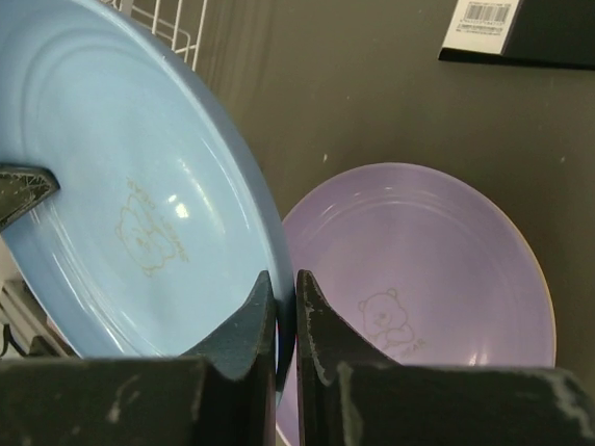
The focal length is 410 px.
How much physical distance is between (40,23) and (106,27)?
0.035m

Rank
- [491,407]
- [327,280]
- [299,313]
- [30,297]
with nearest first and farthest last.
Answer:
[491,407]
[299,313]
[327,280]
[30,297]

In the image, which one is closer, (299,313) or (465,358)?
(299,313)

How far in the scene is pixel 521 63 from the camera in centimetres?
24.7

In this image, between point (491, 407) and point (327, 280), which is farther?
point (327, 280)

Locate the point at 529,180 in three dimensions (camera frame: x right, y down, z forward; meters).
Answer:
(0.138, -0.025, 0.239)

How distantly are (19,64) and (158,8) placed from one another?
39.5 centimetres

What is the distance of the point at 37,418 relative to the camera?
0.031 m

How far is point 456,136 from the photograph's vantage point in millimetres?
270

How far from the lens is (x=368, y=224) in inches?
10.92

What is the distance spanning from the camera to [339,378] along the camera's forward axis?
34 millimetres

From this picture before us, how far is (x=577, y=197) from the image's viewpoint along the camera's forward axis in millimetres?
223

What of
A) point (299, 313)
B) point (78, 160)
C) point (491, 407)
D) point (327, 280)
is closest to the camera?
point (491, 407)

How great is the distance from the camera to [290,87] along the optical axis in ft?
1.215

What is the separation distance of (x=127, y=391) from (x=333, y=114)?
1.061 feet

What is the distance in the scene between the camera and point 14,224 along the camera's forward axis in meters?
0.227

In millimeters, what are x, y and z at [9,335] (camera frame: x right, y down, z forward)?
(-505, 197, 711)

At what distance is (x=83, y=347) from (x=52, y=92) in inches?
5.39

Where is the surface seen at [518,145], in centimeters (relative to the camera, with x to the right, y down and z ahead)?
(13.5, -4.8, 24.6)

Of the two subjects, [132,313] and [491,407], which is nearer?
[491,407]

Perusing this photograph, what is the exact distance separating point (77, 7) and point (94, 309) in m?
0.158

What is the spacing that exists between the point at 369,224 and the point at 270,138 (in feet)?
0.482

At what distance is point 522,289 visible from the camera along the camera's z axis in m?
0.201
